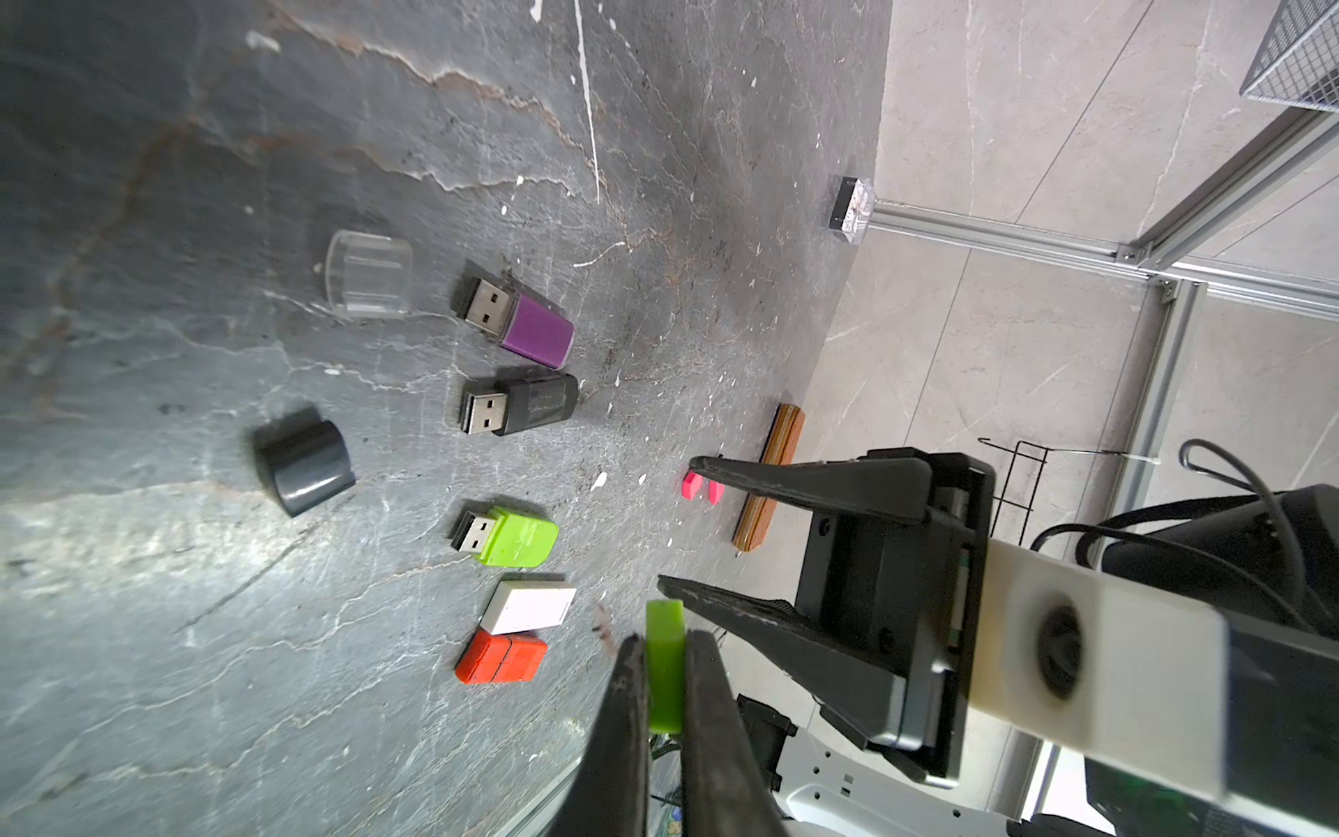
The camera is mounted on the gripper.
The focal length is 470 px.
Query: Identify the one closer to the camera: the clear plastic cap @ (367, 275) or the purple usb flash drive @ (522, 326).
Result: The clear plastic cap.
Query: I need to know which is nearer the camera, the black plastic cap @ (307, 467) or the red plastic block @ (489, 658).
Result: The black plastic cap.
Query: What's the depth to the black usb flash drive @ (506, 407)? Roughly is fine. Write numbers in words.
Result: One hundred fifty-two millimetres.
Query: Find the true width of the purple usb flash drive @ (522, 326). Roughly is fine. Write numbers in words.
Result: Sixteen millimetres.
